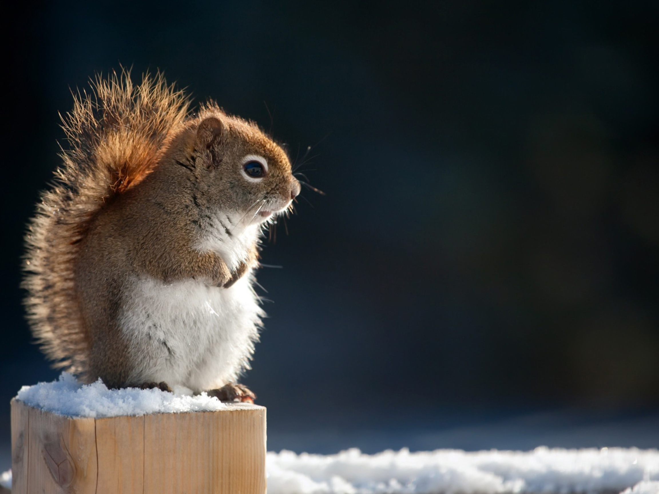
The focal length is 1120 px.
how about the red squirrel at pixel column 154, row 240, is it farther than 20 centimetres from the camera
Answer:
yes
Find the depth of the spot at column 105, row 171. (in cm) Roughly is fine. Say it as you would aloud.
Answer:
fifty-four centimetres
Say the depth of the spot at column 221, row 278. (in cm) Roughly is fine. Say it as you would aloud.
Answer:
fifty-one centimetres
